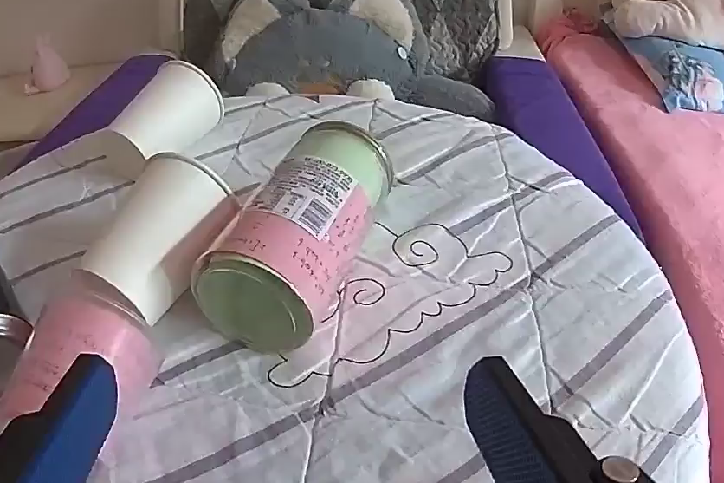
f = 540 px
<question>In a mirrored copy of this image, which would be further right, the white paper cup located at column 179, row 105 or the grey plush toy?</question>
<answer>The white paper cup</answer>
<question>A robot ignoring depth compares the image sizes of the white paper cup and the grey plush toy. Would it underestimate or overestimate the true size of the grey plush toy relative to the white paper cup?</question>
<answer>Underestimate</answer>
<question>Right or left: which direction should I push the white paper cup to close its gap with the photo's centre line?</question>
<answer>Right</answer>
